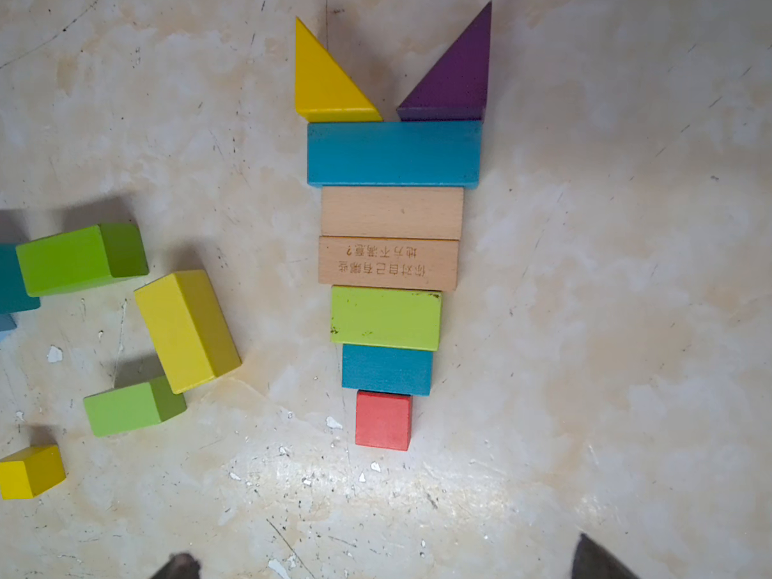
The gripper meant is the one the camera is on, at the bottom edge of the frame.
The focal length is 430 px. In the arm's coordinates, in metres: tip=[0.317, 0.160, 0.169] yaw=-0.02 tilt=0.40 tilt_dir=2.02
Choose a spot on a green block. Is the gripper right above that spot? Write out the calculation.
Green block: pixel (374, 317)
Going straight down, the gripper lands at: (442, 394)
Offset right in the picture ≈ -0.036 m
Offset up in the picture ≈ 0.042 m
Picture right, in the arm's axes = (cos(yaw), sin(yaw)) = (cos(-0.02), sin(-0.02)) = (1.000, -0.020)
Picture up, in the arm's axes = (-sin(yaw), cos(yaw)) = (0.020, 1.000)
Move = offset right · picture right + offset up · picture up = -0.036 · (1.000, -0.020) + 0.042 · (0.020, 1.000) = (-0.035, 0.043) m
New position = tip + move = (0.317, 0.160) + (-0.035, 0.043) = (0.282, 0.203) m
Length of the move = √((-0.035)² + 0.043²) = 0.055 m
Lined up (within 0.02 m)? 0.055 ≥ 0.02, so no
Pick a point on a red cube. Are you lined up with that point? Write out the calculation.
Red cube: pixel (383, 411)
Going straight down, the gripper lands at: (442, 394)
Offset right in the picture ≈ -0.032 m
Offset up in the picture ≈ -0.007 m
Picture right, in the arm's axes = (cos(yaw), sin(yaw)) = (cos(-0.02), sin(-0.02)) = (1.000, -0.020)
Picture up, in the arm's axes = (-sin(yaw), cos(yaw)) = (0.020, 1.000)
Move = offset right · picture right + offset up · picture up = -0.032 · (1.000, -0.020) + (-0.007) · (0.020, 1.000) = (-0.032, -0.006) m
New position = tip + move = (0.317, 0.160) + (-0.032, -0.006) = (0.285, 0.154) m
Length of the move = √((-0.032)² + (-0.006)²) = 0.033 m
Lined up (within 0.02 m)? 0.033 ≥ 0.02, so no
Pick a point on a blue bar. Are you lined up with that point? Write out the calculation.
Blue bar: pixel (391, 370)
Going straight down, the gripper lands at: (442, 394)
Offset right in the picture ≈ -0.027 m
Offset up in the picture ≈ 0.014 m
Picture right, in the arm's axes = (cos(yaw), sin(yaw)) = (cos(-0.02), sin(-0.02)) = (1.000, -0.020)
Picture up, in the arm's axes = (-sin(yaw), cos(yaw)) = (0.020, 1.000)
Move = offset right · picture right + offset up · picture up = -0.027 · (1.000, -0.020) + 0.014 · (0.020, 1.000) = (-0.027, 0.015) m
New position = tip + move = (0.317, 0.160) + (-0.027, 0.015) = (0.290, 0.175) m
Length of the move = √((-0.027)² + 0.015²) = 0.031 m
Lined up (within 0.02 m)? 0.031 ≥ 0.02, so no
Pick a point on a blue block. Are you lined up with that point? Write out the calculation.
Blue block: pixel (357, 153)
Going straight down, the gripper lands at: (442, 394)
Offset right in the picture ≈ -0.043 m
Offset up in the picture ≈ 0.121 m
Picture right, in the arm's axes = (cos(yaw), sin(yaw)) = (cos(-0.02), sin(-0.02)) = (1.000, -0.020)
Picture up, in the arm's axes = (-sin(yaw), cos(yaw)) = (0.020, 1.000)
Move = offset right · picture right + offset up · picture up = -0.043 · (1.000, -0.020) + 0.121 · (0.020, 1.000) = (-0.041, 0.122) m
New position = tip + move = (0.317, 0.160) + (-0.041, 0.122) = (0.276, 0.282) m
Length of the move = √((-0.041)² + 0.122²) = 0.129 m
Lined up (within 0.02 m)? 0.129 ≥ 0.02, so no
